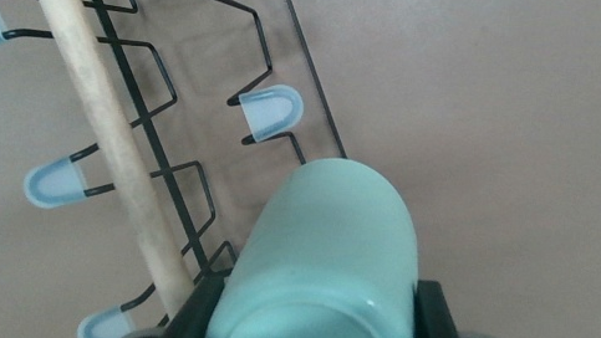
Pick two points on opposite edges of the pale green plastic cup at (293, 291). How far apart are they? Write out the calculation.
True span ≈ 5.4 cm
Edge pixels: (224, 291), (413, 291)
Span in the image = 413 - 224 = 189 px
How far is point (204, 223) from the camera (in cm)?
36.6
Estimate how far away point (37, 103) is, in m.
0.357
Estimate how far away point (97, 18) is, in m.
0.346
